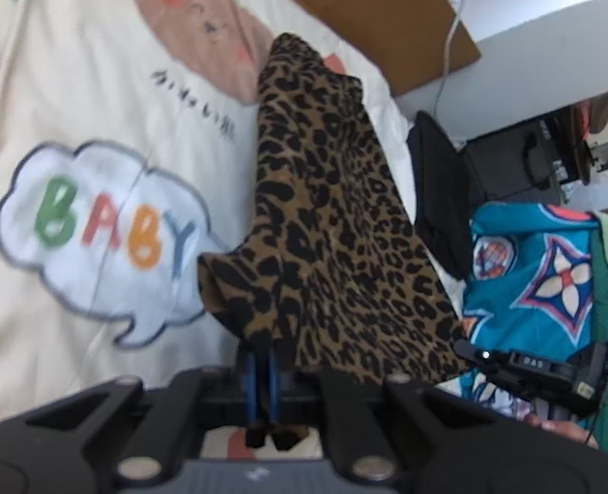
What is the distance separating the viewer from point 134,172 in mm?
266

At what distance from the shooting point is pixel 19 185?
0.632ft

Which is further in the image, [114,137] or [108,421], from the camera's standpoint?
[114,137]

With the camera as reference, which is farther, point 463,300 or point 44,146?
point 463,300

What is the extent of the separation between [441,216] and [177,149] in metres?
0.504

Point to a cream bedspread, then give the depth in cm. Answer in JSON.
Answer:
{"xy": [56, 92], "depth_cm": 22.3}

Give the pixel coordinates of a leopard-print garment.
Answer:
(332, 232)

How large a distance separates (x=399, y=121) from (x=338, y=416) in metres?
0.708

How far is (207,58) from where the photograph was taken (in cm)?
35.3

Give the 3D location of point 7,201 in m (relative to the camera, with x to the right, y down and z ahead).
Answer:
(-0.172, -0.028, 0.185)

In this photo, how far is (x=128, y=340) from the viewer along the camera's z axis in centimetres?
22.9

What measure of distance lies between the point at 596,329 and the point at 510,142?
1.979 feet

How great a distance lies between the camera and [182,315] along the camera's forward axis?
0.878 ft

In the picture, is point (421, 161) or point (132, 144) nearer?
point (132, 144)

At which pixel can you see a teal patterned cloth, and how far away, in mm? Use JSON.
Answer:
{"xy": [532, 270], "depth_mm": 660}

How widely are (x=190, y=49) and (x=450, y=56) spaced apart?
1.654ft

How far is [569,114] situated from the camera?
31.63 inches

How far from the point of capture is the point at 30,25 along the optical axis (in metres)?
0.206

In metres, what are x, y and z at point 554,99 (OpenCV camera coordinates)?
(0.526, -0.301, 0.664)

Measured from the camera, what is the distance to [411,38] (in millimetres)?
622
